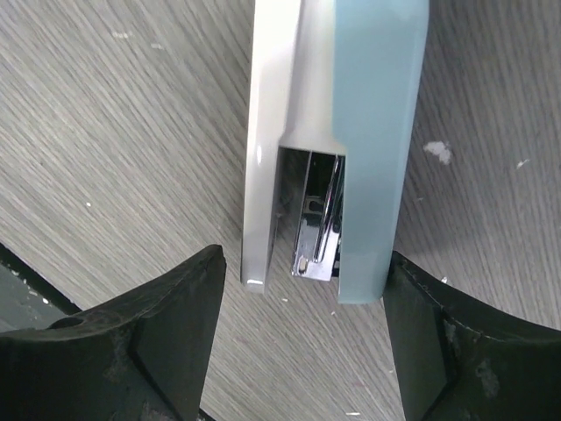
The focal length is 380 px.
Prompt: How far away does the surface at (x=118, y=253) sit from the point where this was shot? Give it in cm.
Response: 17.5 cm.

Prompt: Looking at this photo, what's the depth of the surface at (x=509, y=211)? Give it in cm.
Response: 13.0 cm.

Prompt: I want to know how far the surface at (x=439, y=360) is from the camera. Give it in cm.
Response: 7.9 cm.

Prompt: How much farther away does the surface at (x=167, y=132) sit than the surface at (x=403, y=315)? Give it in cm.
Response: 2.4 cm.

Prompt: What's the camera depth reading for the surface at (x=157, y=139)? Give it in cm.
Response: 13.6 cm.

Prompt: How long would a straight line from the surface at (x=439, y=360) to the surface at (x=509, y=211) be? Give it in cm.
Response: 7.7 cm.

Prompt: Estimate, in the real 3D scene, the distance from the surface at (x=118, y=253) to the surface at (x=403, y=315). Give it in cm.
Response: 12.7 cm.

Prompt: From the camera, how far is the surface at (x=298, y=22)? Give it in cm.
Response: 8.6 cm.

